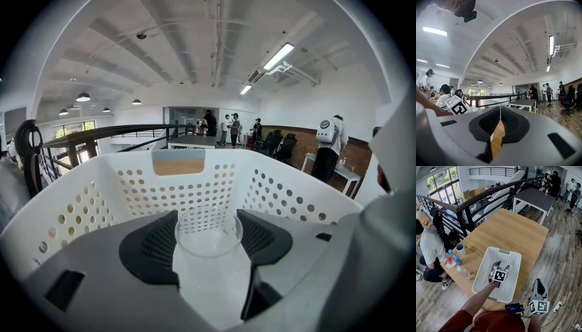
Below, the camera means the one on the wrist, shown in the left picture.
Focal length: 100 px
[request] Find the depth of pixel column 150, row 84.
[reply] The camera is separated from pixel column 150, row 84 by 440.1 centimetres.
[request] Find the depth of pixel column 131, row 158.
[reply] The camera is separated from pixel column 131, row 158 by 13.1 centimetres.
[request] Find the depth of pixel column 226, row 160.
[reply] The camera is separated from pixel column 226, row 160 by 18.3 centimetres.
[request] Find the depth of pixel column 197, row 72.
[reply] The camera is separated from pixel column 197, row 72 by 369.9 centimetres.
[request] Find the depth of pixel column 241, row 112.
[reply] The camera is separated from pixel column 241, row 112 by 529.4 centimetres.
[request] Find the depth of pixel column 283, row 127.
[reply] The camera is separated from pixel column 283, row 127 by 323.9 centimetres.
